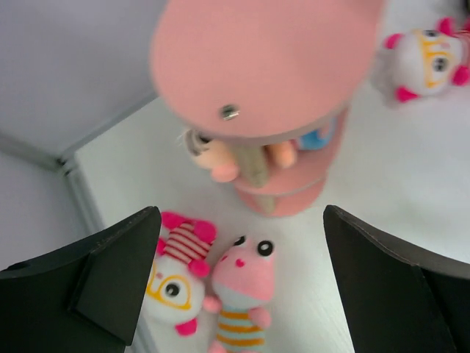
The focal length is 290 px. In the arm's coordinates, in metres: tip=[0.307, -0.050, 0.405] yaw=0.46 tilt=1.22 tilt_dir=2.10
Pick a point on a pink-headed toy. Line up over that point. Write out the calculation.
Pink-headed toy: at (244, 271)
Going straight down, the gripper lands at: (286, 261)
Offset right in the picture ≈ -0.059 m
Offset up in the picture ≈ -0.020 m
Picture right, in the arm's axes = (cos(yaw), sin(yaw)) = (cos(0.46), sin(0.46)) = (0.896, 0.444)
Picture up, in the arm's axes = (-sin(yaw), cos(yaw)) = (-0.444, 0.896)
Move = offset right × picture right + offset up × picture up = -0.059 × (0.896, 0.444) + (-0.020) × (-0.444, 0.896) = (-0.044, -0.044) m
New position = tip + move = (0.307, -0.050) + (-0.044, -0.044) = (0.263, -0.094) m
Distance to move = √((-0.044)² + (-0.044)²) = 0.062 m
Lined up to begin with (within 0.02 m)? 0.062 ≥ 0.02, so no
